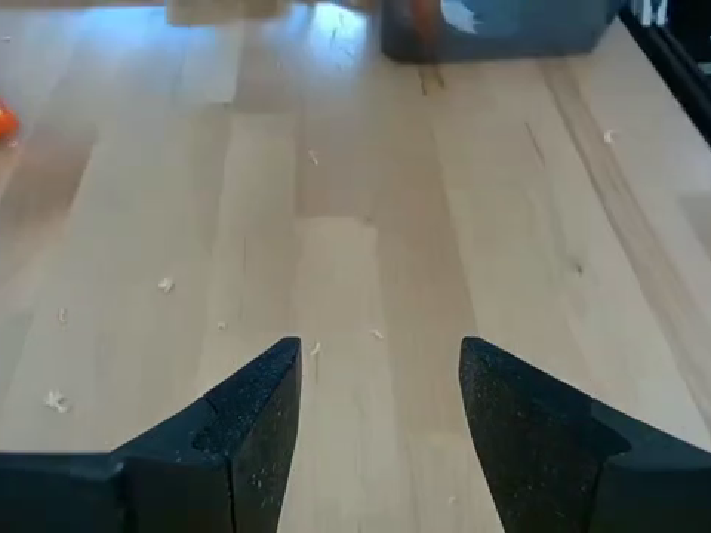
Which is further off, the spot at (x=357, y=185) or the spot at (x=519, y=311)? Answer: The spot at (x=357, y=185) is further away.
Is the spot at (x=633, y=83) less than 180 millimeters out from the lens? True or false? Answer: False
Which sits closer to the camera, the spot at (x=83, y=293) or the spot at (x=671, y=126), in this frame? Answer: The spot at (x=83, y=293) is closer.
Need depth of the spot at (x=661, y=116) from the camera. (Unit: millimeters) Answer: 360 millimeters, roughly.
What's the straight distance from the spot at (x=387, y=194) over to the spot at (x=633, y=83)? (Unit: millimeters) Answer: roughly 230 millimeters
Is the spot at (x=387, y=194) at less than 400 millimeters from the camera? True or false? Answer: True
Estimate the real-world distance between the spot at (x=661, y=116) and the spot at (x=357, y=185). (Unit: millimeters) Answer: About 235 millimeters, straight-line.
